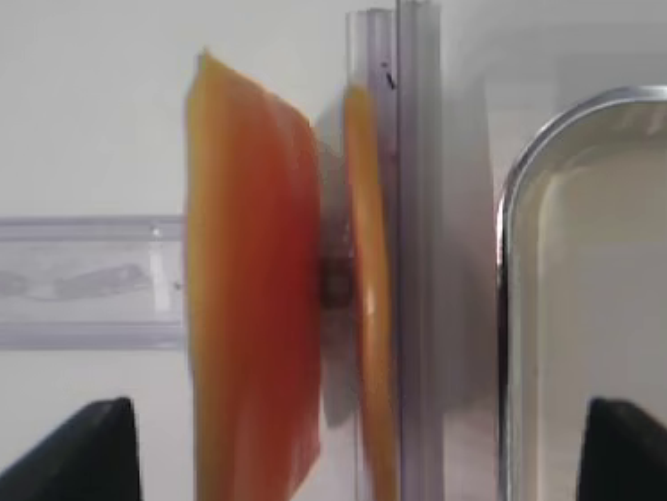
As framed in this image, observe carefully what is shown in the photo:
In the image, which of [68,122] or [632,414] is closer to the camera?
[632,414]

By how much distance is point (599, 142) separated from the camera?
210 mm

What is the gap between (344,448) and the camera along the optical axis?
0.231 m

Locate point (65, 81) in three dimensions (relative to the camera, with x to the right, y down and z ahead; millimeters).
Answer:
(-71, -45, 232)

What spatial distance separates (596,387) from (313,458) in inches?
2.86

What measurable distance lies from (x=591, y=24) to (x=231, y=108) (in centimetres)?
11.5

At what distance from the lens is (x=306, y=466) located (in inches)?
7.78

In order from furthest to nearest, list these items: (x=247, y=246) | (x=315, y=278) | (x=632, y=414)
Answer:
(x=315, y=278)
(x=247, y=246)
(x=632, y=414)

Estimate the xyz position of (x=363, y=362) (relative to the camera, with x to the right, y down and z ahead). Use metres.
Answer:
(0.005, 0.017, 0.131)

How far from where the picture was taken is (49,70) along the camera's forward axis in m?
0.233

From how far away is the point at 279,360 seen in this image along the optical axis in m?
0.159

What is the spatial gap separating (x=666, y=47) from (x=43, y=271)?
0.555 ft

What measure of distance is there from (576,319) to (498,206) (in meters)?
0.035

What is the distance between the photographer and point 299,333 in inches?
6.92

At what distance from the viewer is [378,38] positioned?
0.216 meters

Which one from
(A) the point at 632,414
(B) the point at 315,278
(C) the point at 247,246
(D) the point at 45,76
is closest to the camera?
(A) the point at 632,414

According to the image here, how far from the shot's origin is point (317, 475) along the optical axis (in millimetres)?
233

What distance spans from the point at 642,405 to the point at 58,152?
6.45 inches

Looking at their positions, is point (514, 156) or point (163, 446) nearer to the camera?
point (514, 156)

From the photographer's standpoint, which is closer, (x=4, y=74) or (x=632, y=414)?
(x=632, y=414)

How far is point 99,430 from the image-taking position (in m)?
0.105

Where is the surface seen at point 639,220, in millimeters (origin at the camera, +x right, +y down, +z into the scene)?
(75, -7, 213)
